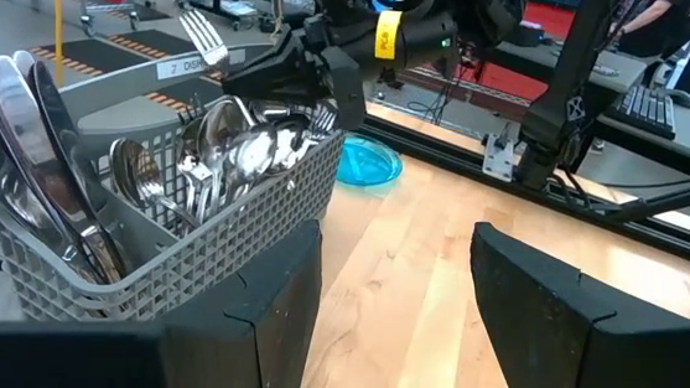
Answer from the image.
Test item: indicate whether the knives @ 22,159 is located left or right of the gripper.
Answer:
Left
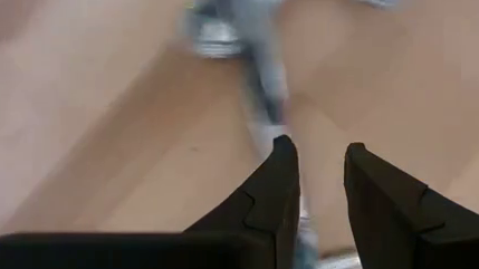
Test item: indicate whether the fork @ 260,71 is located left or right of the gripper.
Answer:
Left
